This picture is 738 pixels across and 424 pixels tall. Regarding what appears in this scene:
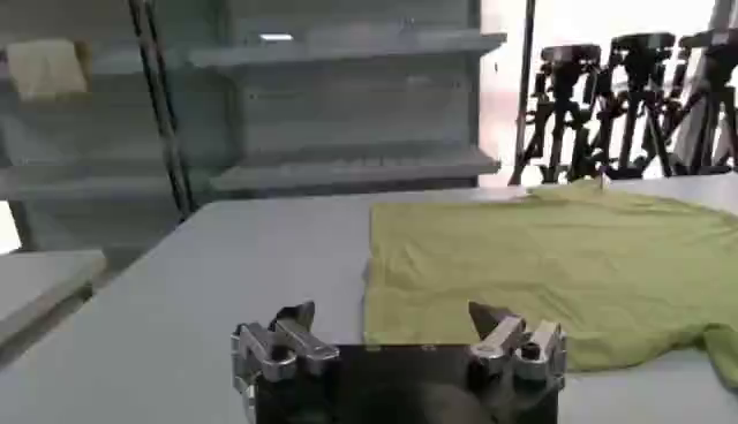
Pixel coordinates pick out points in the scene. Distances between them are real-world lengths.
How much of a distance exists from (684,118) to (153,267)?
173.2 cm

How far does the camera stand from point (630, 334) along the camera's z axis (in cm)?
32.8

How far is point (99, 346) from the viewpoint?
36.4 centimetres

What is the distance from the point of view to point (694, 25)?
1.577 metres

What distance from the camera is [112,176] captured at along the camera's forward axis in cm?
126.8

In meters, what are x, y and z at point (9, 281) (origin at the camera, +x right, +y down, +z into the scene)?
(-0.457, 0.082, 0.480)

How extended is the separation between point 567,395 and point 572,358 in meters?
0.040

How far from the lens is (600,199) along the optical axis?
643mm

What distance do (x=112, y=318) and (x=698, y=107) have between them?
1.801 metres

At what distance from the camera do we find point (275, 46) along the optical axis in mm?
1042

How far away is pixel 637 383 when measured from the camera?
0.939 feet

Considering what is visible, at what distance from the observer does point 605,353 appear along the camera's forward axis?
310 millimetres

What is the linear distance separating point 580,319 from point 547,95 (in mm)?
1151

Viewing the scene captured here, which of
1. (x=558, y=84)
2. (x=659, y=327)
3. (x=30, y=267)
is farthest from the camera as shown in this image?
(x=558, y=84)

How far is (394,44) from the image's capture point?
1.038 meters

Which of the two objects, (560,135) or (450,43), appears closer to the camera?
(450,43)

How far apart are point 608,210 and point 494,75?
999 millimetres

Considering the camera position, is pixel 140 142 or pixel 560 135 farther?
pixel 140 142

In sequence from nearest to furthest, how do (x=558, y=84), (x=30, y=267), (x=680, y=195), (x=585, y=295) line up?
(x=585, y=295)
(x=30, y=267)
(x=680, y=195)
(x=558, y=84)

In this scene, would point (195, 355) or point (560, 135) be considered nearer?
point (195, 355)

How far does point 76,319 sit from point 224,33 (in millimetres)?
1248

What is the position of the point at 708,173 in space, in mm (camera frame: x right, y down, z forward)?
(1157, -149, 1291)

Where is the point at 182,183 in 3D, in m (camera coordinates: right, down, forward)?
(-0.525, -0.093, 1.064)
